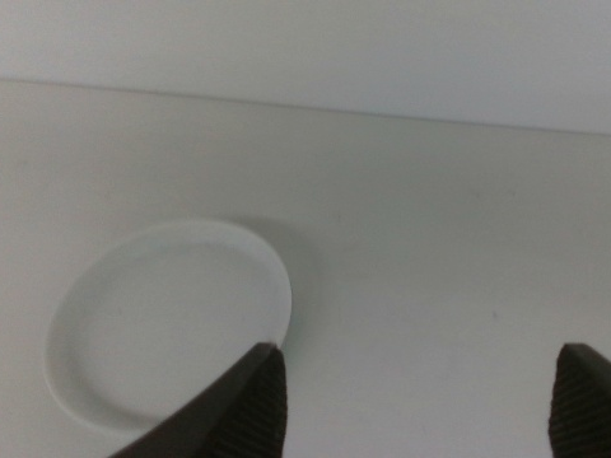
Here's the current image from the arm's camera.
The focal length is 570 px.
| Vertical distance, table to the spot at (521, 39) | 0.096 m. |
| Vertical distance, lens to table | 0.410 m. |
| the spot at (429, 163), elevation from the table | 0.000 m. |
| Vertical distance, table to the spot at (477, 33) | 0.100 m. |
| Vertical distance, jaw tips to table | 0.295 m. |
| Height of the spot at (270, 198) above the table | 0.000 m. |
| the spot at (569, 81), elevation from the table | 0.057 m. |
